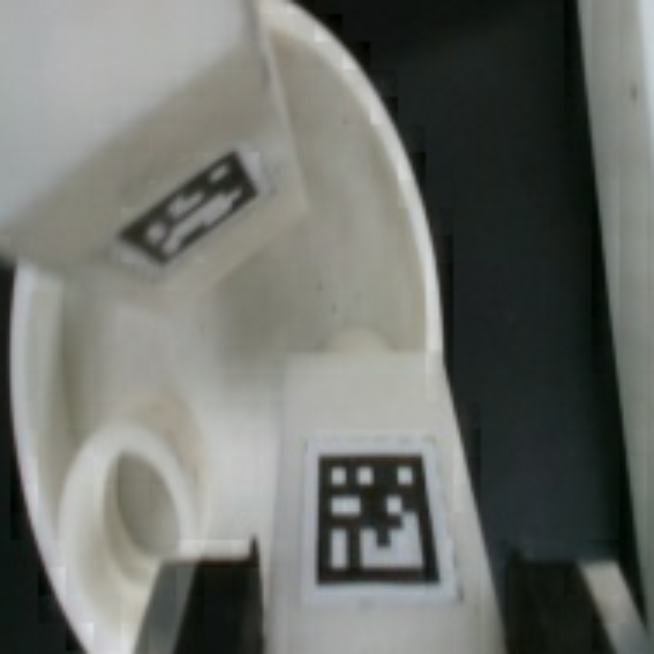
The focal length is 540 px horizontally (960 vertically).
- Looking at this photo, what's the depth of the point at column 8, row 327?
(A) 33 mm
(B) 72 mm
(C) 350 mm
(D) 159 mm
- D
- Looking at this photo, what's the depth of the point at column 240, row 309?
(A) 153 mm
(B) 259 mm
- A
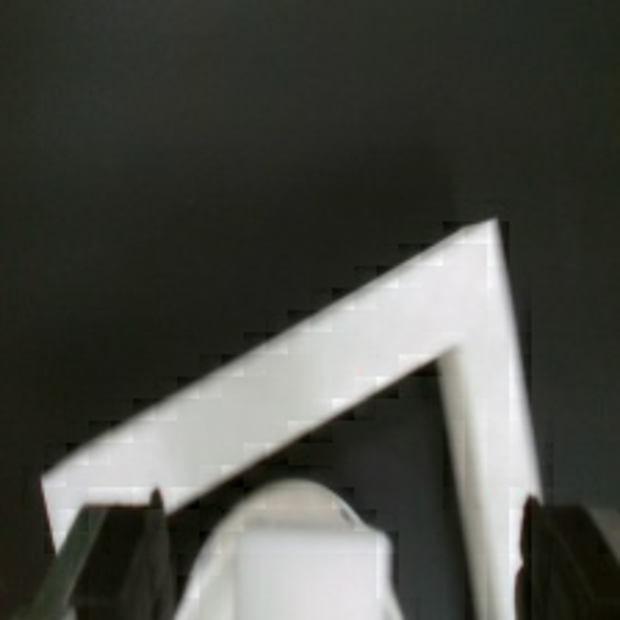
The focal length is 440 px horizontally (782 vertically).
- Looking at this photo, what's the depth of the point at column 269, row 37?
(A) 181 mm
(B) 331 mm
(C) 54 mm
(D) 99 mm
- A
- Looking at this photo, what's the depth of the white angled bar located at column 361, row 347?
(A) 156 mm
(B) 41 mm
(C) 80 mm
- A
